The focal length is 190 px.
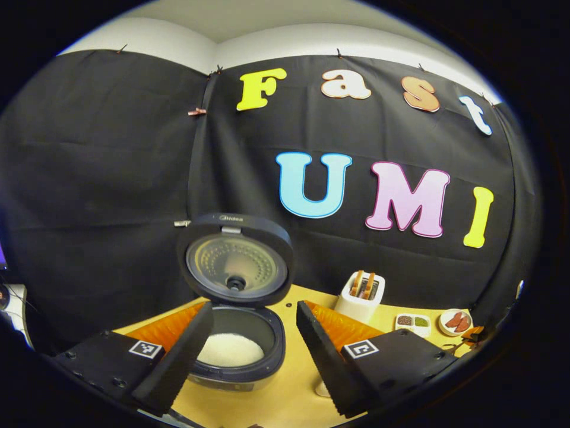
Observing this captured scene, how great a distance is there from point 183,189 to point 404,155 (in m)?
1.087

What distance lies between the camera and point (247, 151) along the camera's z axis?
874 millimetres

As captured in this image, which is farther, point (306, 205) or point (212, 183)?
point (212, 183)

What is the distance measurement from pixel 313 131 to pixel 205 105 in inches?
28.60

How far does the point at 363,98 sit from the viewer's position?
2.090 ft

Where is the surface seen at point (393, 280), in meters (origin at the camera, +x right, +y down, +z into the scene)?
(0.483, 0.315, 0.680)

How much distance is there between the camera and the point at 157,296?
2.491 ft

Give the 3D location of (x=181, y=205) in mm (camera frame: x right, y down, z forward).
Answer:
(-553, -56, 915)

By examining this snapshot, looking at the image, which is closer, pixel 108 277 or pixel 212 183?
pixel 108 277

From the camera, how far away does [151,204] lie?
2.432 ft

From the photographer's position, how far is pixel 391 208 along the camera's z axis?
0.673 meters

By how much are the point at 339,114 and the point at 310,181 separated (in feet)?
1.224

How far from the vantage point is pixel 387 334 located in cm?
7.2

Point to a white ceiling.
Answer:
[271, 11]

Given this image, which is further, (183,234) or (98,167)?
(98,167)

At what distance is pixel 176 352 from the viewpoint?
0.186ft

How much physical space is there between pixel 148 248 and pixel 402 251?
115.0 centimetres

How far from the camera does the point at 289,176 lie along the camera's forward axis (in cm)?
81.4
